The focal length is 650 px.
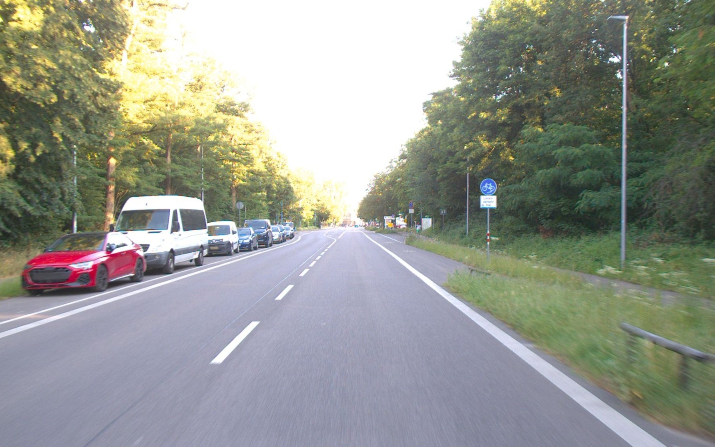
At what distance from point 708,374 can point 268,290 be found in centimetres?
1015

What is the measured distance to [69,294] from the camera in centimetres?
1474

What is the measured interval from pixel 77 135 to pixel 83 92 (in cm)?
179

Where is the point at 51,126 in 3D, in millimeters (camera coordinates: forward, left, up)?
(22633, 10625, 3213)

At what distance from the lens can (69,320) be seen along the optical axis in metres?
10.4

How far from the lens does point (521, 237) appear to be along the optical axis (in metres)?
37.1

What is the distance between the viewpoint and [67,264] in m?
15.4

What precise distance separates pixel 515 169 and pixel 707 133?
16.9m

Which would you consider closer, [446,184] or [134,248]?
[134,248]

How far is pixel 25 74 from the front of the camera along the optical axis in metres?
21.8

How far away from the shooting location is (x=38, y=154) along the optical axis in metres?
24.2

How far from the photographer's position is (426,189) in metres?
69.6

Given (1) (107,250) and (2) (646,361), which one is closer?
(2) (646,361)

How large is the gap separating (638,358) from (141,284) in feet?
44.7

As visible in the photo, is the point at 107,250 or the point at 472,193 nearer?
the point at 107,250

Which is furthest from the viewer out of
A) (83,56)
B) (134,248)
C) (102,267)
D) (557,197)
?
(557,197)

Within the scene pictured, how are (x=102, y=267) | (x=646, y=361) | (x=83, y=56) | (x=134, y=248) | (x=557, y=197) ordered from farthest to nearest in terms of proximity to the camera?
(x=557, y=197) → (x=83, y=56) → (x=134, y=248) → (x=102, y=267) → (x=646, y=361)

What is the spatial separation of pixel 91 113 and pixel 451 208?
42505mm

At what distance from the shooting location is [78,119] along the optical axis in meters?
23.2

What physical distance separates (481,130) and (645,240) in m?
17.1

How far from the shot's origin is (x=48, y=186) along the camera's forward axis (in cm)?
2513

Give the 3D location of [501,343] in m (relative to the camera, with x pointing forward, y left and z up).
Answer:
(8.24, -1.84, -1.46)

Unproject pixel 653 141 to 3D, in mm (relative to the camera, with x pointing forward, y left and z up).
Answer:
(37065, -17136, 4509)
